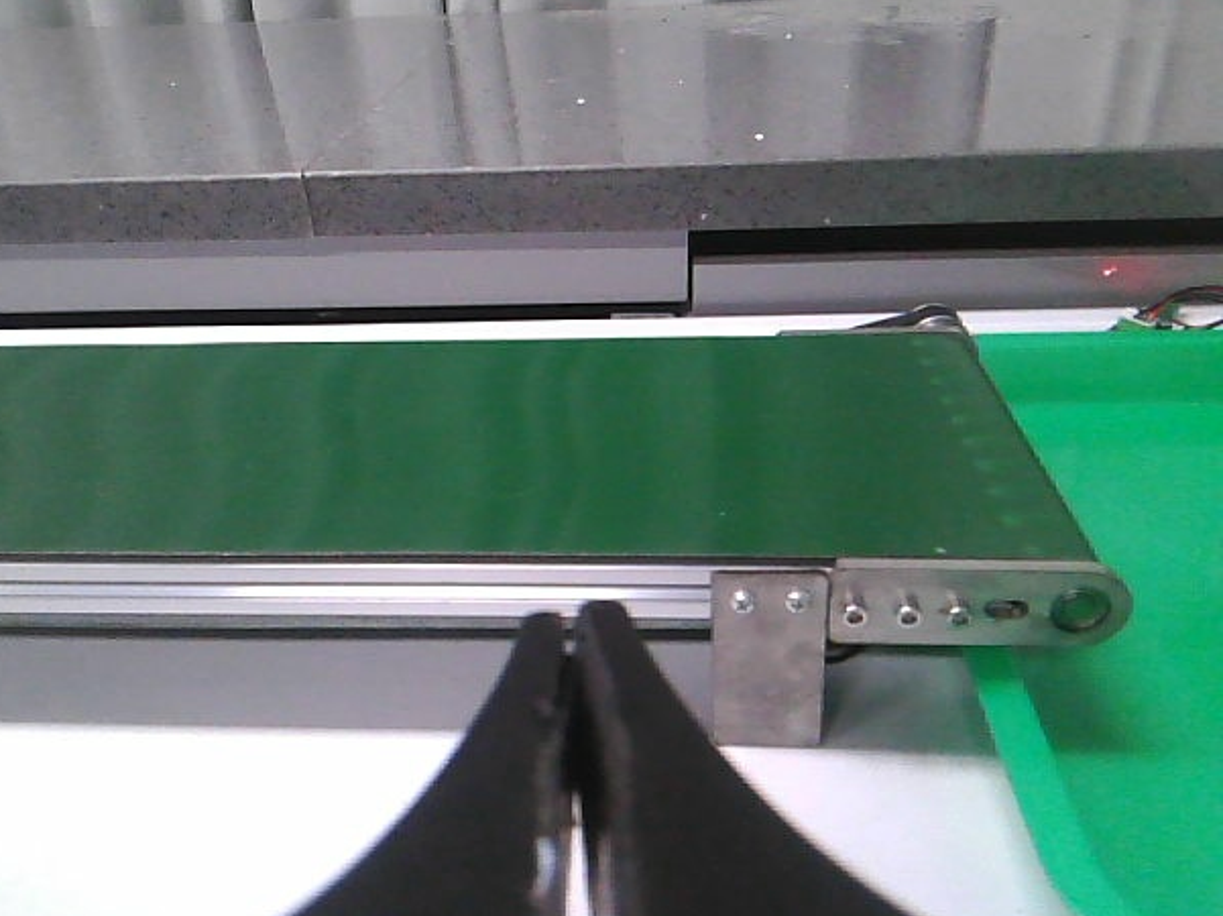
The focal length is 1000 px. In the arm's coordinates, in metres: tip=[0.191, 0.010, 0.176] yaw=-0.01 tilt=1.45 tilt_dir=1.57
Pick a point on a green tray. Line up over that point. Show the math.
Green tray: at (1122, 762)
Spot straight below the gripper: below the image
Gap right in the image: about 0.156 m
Gap up in the image: about 0.132 m
Image right, in the arm's axes = (cos(yaw), sin(yaw)) = (cos(-0.01), sin(-0.01)) = (1.000, -0.010)
Image up, in the arm's axes = (-sin(yaw), cos(yaw)) = (0.010, 1.000)
Move = gap right * image right + gap up * image up = 0.156 * (1.000, -0.010) + 0.132 * (0.010, 1.000) = (0.157, 0.130) m
Target = tip + move = (0.191, 0.010) + (0.157, 0.130) = (0.348, 0.140) m
Distance to move = sqrt(0.157^2 + 0.130^2) = 0.204 m
Lined up already (within 0.02 m)? 0.204 >= 0.02, so no
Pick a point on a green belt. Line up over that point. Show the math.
Green belt: at (452, 444)
Spot straight below the gripper: below the image
Gap right in the image: about -0.049 m
Gap up in the image: about 0.222 m
Image right, in the arm's axes = (cos(yaw), sin(yaw)) = (cos(-0.01), sin(-0.01)) = (1.000, -0.010)
Image up, in the arm's axes = (-sin(yaw), cos(yaw)) = (0.010, 1.000)
Move = gap right * image right + gap up * image up = -0.049 * (1.000, -0.010) + 0.222 * (0.010, 1.000) = (-0.047, 0.222) m
Target = tip + move = (0.191, 0.010) + (-0.047, 0.222) = (0.144, 0.232) m
Distance to move = sqrt((-0.047)^2 + 0.222^2) = 0.227 m
Lined up already (within 0.02 m)? 0.227 >= 0.02, so no
